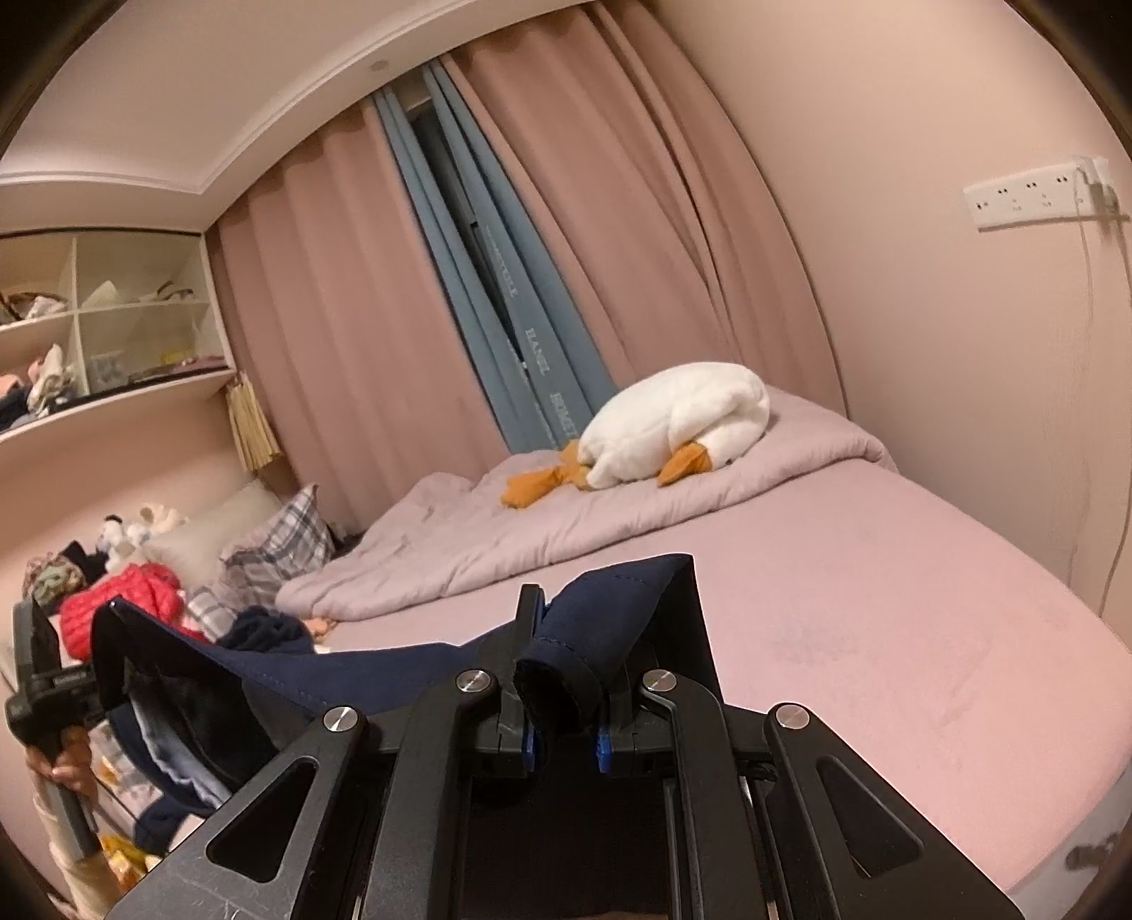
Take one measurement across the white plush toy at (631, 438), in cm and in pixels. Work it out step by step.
Actual size ≈ 21.9 cm
Edge pixels: (618, 393), (644, 478)
Apparent size = sqrt((644 - 618)^2 + (478 - 393)^2) = 89 px
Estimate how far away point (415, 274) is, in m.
1.437
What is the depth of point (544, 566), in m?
0.931
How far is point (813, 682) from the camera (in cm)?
37.1
